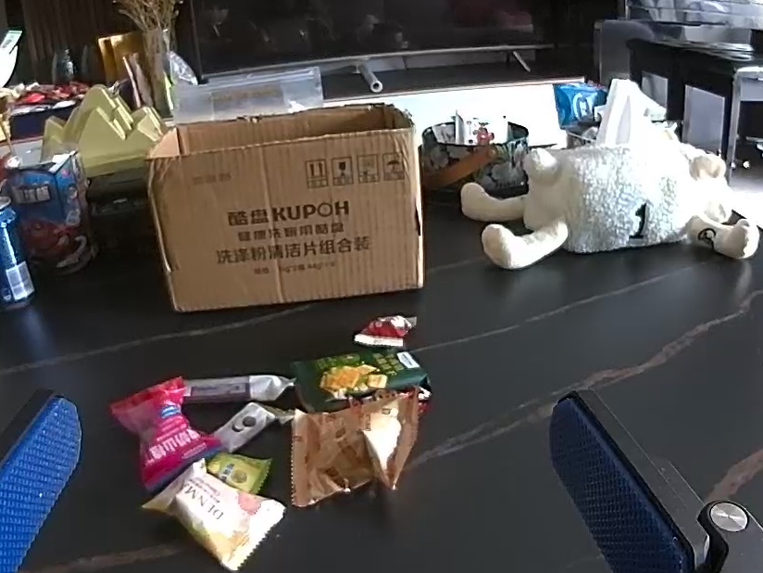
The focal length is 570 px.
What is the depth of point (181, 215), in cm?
48.1
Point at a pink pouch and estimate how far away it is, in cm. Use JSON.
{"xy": [164, 433], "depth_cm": 34.4}
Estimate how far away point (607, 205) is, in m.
0.521
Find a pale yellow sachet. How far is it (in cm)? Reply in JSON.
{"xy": [219, 512], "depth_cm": 28.8}
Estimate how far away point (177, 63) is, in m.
1.756
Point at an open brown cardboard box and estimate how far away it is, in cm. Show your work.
Position in the image: (293, 206)
Endpoints: (153, 220), (422, 195)
Apparent size = √((422 − 153)² + (220 − 195)²) = 270 px
True size ≈ 23.2 cm
Depth = focal length × true size / apparent size = 570 × 23.2 / 270 = 49.0 cm
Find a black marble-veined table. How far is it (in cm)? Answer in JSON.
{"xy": [631, 354], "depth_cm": 39.1}
